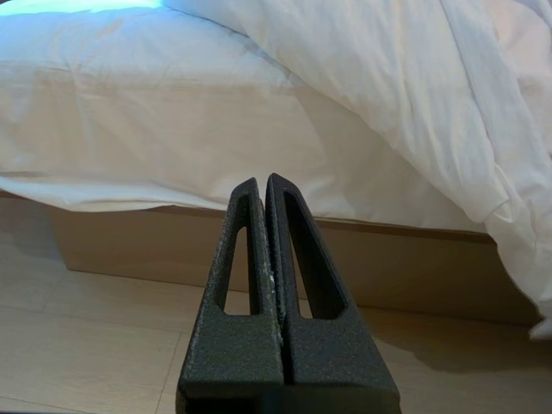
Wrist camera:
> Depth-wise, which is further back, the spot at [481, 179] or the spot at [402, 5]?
the spot at [402, 5]
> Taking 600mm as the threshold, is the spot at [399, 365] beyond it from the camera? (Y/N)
Y
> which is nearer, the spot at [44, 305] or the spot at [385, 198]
the spot at [385, 198]
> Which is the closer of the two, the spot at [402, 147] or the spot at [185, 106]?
the spot at [402, 147]
